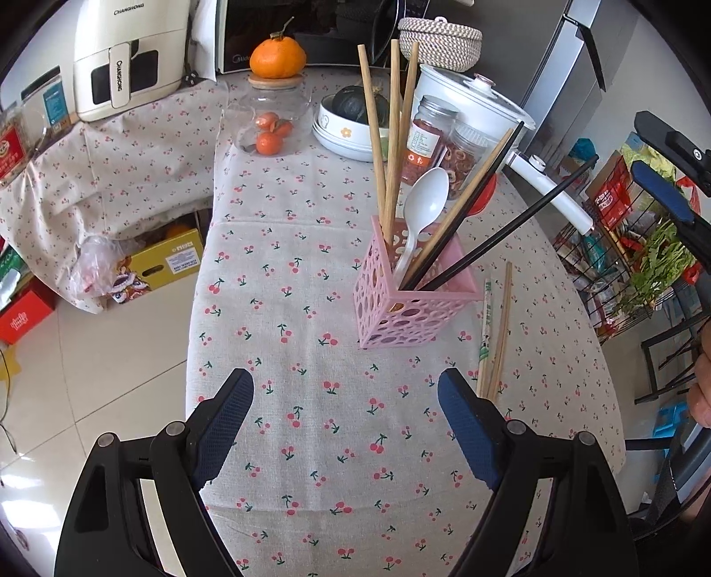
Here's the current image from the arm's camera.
1. Depth reading at the surface at (x=133, y=397)? (in inches)
Its depth is about 16.8 inches.
2. Depth of the surface at (x=373, y=210) from the viewer? (in inches)
14.2 inches or so.
3. I'd like to know the distance between the surface at (x=193, y=328) and the surface at (x=344, y=508). (in inches)
8.4 inches
4. Quick one: depth of the surface at (x=197, y=331)? (in inches)
Roughly 9.1 inches from the viewpoint.
5. Could you tell me how far apart the surface at (x=133, y=397) and the surface at (x=197, y=331) really are? (in inches)
roughly 16.5 inches
